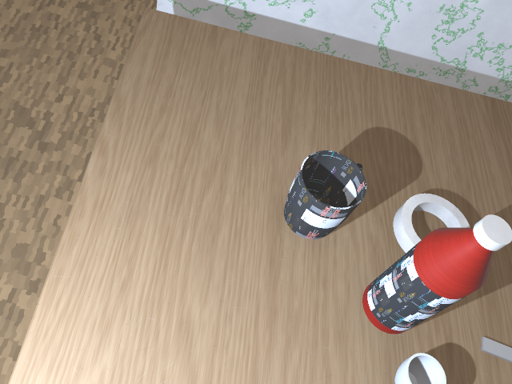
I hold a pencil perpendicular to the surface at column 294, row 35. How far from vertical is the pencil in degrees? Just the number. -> 90
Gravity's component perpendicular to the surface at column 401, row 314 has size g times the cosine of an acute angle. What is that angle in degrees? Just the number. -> 90
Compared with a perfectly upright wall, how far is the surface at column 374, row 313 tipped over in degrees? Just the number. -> 0
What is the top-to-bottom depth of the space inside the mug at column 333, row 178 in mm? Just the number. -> 86
